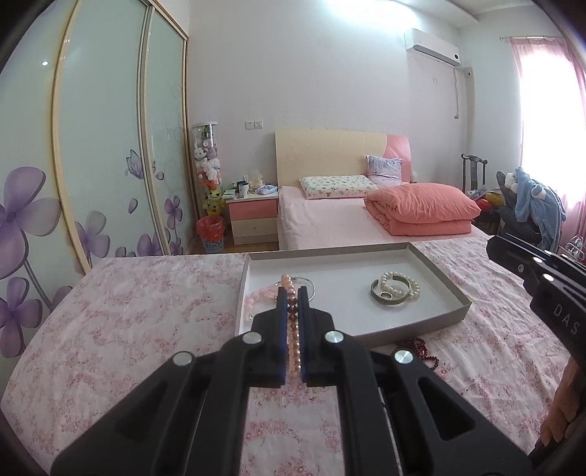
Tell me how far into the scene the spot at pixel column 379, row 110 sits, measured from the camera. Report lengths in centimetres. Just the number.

200.8

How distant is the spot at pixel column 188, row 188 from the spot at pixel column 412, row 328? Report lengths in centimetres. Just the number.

222.3

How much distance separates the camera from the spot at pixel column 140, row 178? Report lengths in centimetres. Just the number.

118.4

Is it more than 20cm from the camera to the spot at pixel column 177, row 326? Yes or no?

yes

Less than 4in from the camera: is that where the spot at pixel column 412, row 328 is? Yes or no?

no

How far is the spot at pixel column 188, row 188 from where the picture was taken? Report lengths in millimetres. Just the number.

2019

